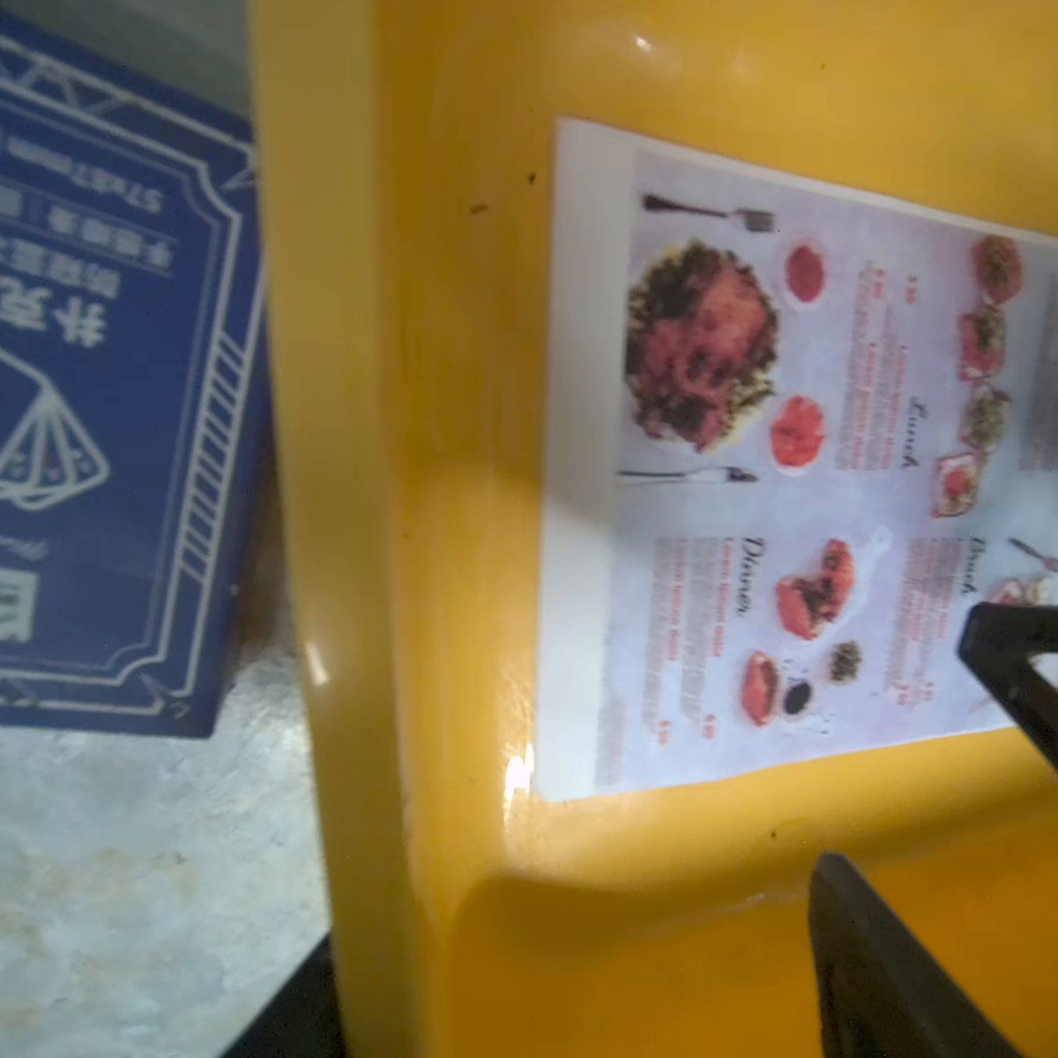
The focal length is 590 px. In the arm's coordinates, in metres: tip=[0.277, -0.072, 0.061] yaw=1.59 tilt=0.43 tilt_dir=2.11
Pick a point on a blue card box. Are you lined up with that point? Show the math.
Blue card box: pixel (11, 366)
Spot straight below the gripper: (537, 715)
Gap right in the picture ≈ -0.075 m
Gap up in the picture ≈ 0.074 m
Picture right, in the arm's axes = (cos(yaw), sin(yaw)) = (cos(1.59), sin(1.59)) = (-0.019, 1.000)
Picture up, in the arm's axes = (-sin(yaw), cos(yaw)) = (-1.000, -0.019)
Move = gap right * picture right + gap up * picture up = -0.075 * (-0.019, 1.000) + 0.074 * (-1.000, -0.019) = (-0.073, -0.076) m
New position = tip + move = (0.277, -0.072) + (-0.073, -0.076) = (0.204, -0.148) m
Distance to move = sqrt((-0.073)^2 + (-0.076)^2) = 0.105 m
Lined up (within 0.02 m)? 0.105 >= 0.02, so no
